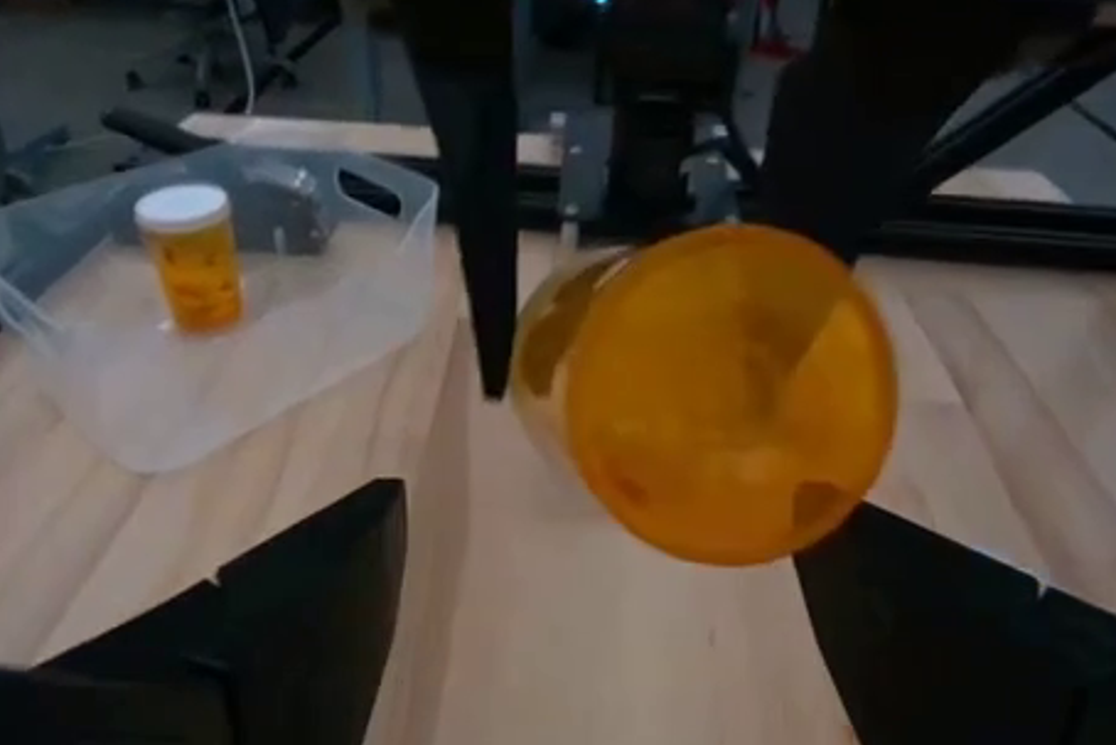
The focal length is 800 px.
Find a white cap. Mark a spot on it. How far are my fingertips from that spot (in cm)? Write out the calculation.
Where the fingertips would meet: pixel (617, 527), depth ≈ 11.0 cm
White cap: pixel (180, 207), depth ≈ 40.9 cm
Forward = object depth − fingertip depth = 40.9 − 11.0 = 29.9 cm
Right of the fingertips ≈ -19.8 cm
Down from the fingertips ≈ -11.2 cm
Distance = √(forward² + right² + down²) = √(29.9² + (-19.8)² + (-11.2)²) = 37.6 cm
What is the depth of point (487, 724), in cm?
27.0
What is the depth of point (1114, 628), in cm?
6.7
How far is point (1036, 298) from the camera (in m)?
0.517
